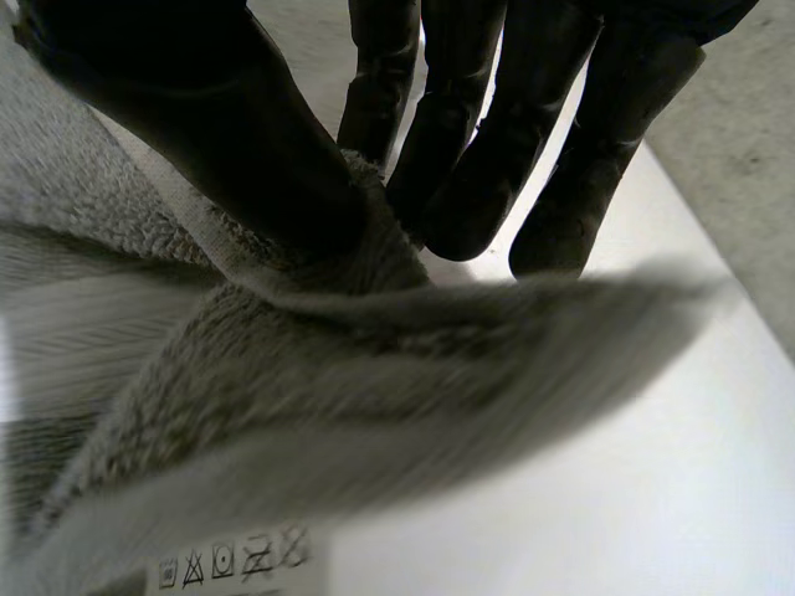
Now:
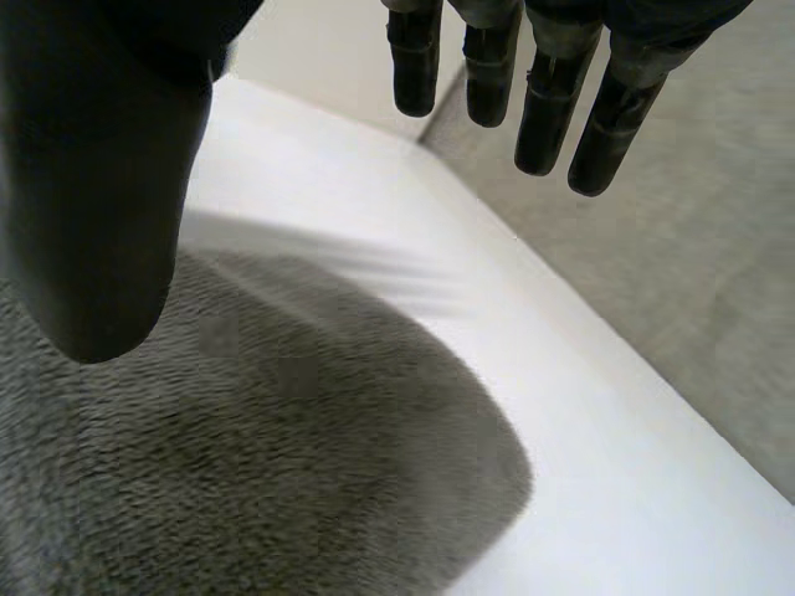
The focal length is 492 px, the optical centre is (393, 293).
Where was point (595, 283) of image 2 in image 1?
out of view
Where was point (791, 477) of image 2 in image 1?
[697, 183]
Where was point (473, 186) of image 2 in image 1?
out of view
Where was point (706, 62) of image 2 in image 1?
out of view
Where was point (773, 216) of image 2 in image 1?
out of view
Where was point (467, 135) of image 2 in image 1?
out of view
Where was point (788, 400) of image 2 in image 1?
[718, 107]
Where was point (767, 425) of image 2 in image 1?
[691, 134]
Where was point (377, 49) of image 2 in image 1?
out of view
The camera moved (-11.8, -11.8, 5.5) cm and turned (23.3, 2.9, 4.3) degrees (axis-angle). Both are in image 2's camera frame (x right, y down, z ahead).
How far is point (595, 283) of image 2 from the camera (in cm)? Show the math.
Match in image 1: out of view, so can't triangulate
Depth ≈ 70.5 cm
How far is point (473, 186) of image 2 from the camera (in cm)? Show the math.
Match in image 1: out of view, so can't triangulate
Depth ≈ 87.4 cm
